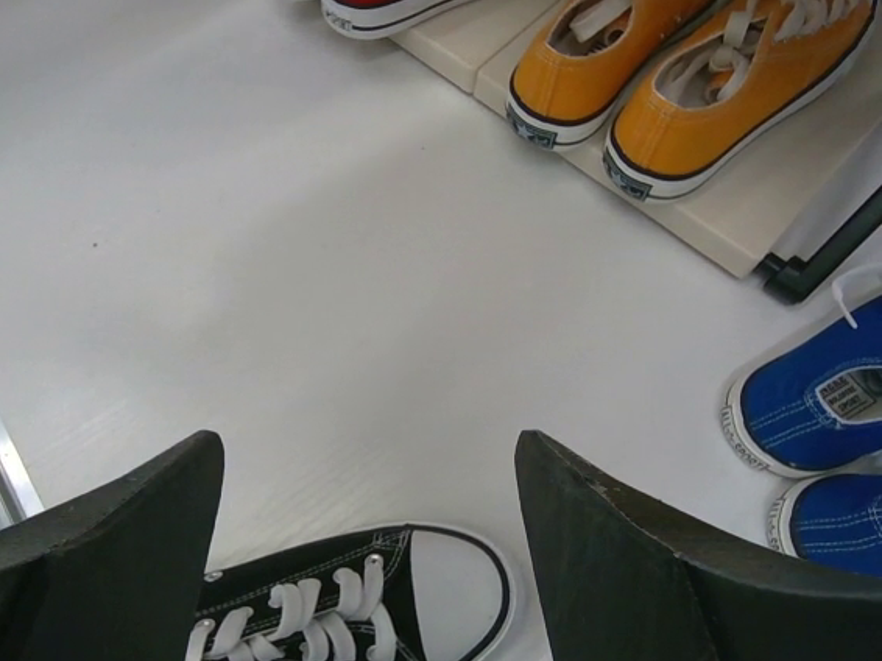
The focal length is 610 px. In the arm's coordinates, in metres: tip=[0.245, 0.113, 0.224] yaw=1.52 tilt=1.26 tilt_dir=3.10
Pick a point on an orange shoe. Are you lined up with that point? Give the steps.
Orange shoe: pixel (779, 45)
Spot straight below the gripper: (377, 535)
Offset right in the picture ≈ 0.234 m
Offset up in the picture ≈ 0.268 m
Picture right, in the arm's axes = (cos(yaw), sin(yaw)) = (cos(1.52), sin(1.52)) = (0.051, 0.999)
Picture up, in the arm's axes = (-sin(yaw), cos(yaw)) = (-0.999, 0.051)
Move = offset right · picture right + offset up · picture up = 0.234 · (0.051, 0.999) + 0.268 · (-0.999, 0.051) = (-0.256, 0.247) m
New position = tip + move = (0.245, 0.113) + (-0.256, 0.247) = (-0.011, 0.360) m
Length of the move = √((-0.256)² + 0.247²) = 0.356 m
Lined up (within 0.02 m)? 0.356 ≥ 0.02, so no
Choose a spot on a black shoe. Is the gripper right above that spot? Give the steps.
Black shoe: pixel (360, 619)
Spot straight below the gripper: (377, 535)
Offset right in the picture ≈ -0.007 m
Offset up in the picture ≈ -0.039 m
Picture right, in the arm's axes = (cos(yaw), sin(yaw)) = (cos(1.52), sin(1.52)) = (0.051, 0.999)
Picture up, in the arm's axes = (-sin(yaw), cos(yaw)) = (-0.999, 0.051)
Move = offset right · picture right + offset up · picture up = -0.007 · (0.051, 0.999) + (-0.039) · (-0.999, 0.051) = (0.039, -0.009) m
New position = tip + move = (0.245, 0.113) + (0.039, -0.009) = (0.284, 0.104) m
Length of the move = √(0.039² + (-0.009)²) = 0.040 m
Lined up (within 0.02 m)? 0.040 ≥ 0.02, so no
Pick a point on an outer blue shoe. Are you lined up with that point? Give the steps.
Outer blue shoe: pixel (825, 521)
Spot straight below the gripper: (377, 535)
Offset right in the picture ≈ 0.222 m
Offset up in the picture ≈ 0.005 m
Picture right, in the arm's axes = (cos(yaw), sin(yaw)) = (cos(1.52), sin(1.52)) = (0.051, 0.999)
Picture up, in the arm's axes = (-sin(yaw), cos(yaw)) = (-0.999, 0.051)
Move = offset right · picture right + offset up · picture up = 0.222 · (0.051, 0.999) + 0.005 · (-0.999, 0.051) = (0.006, 0.222) m
New position = tip + move = (0.245, 0.113) + (0.006, 0.222) = (0.251, 0.335) m
Length of the move = √(0.006² + 0.222²) = 0.222 m
Lined up (within 0.02 m)? 0.222 ≥ 0.02, so no
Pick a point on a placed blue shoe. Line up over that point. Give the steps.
Placed blue shoe: pixel (804, 412)
Spot straight below the gripper: (377, 535)
Offset right in the picture ≈ 0.212 m
Offset up in the picture ≈ 0.055 m
Picture right, in the arm's axes = (cos(yaw), sin(yaw)) = (cos(1.52), sin(1.52)) = (0.051, 0.999)
Picture up, in the arm's axes = (-sin(yaw), cos(yaw)) = (-0.999, 0.051)
Move = offset right · picture right + offset up · picture up = 0.212 · (0.051, 0.999) + 0.055 · (-0.999, 0.051) = (-0.044, 0.215) m
New position = tip + move = (0.245, 0.113) + (-0.044, 0.215) = (0.201, 0.328) m
Length of the move = √((-0.044)² + 0.215²) = 0.219 m
Lined up already (within 0.02 m)? 0.219 ≥ 0.02, so no
